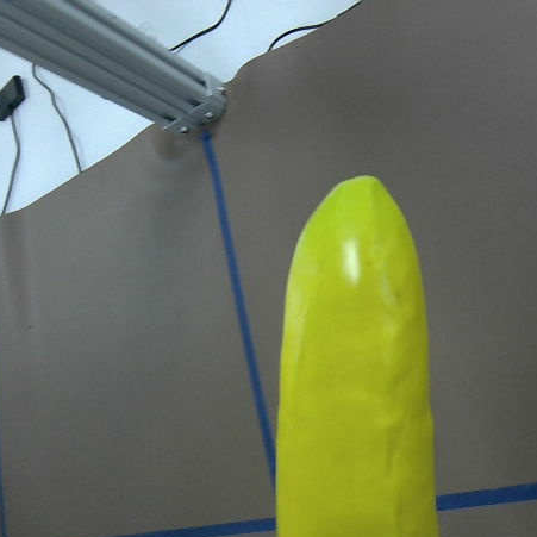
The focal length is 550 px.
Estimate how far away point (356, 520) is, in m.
0.122
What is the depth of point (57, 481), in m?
0.590
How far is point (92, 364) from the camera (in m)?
0.582
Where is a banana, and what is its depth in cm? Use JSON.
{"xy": [355, 425], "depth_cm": 12.6}
